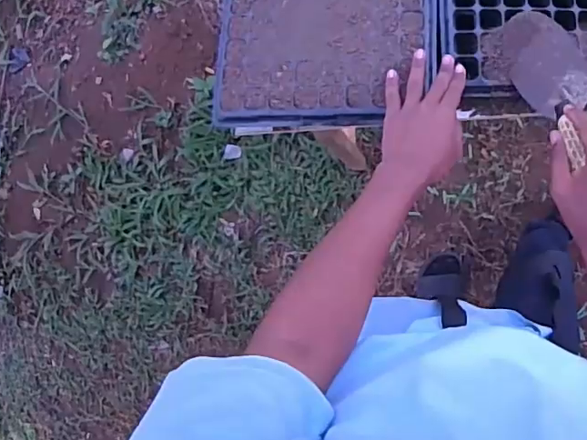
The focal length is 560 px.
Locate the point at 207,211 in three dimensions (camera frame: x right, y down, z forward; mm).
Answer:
(-234, -19, 1513)

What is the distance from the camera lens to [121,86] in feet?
5.012

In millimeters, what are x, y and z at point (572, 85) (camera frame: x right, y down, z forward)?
(300, -144, 537)

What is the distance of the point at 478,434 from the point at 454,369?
7.9 centimetres

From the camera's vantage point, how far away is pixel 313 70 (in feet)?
2.151

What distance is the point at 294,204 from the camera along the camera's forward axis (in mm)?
1459

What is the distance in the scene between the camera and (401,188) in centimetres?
51.6

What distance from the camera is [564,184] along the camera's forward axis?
18.08 inches

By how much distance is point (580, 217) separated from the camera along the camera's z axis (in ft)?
1.468

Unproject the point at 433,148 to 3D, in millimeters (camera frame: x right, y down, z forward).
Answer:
(141, -72, 547)

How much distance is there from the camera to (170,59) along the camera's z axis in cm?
148.8

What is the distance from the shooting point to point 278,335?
1.334 feet

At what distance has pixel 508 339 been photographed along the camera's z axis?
418mm
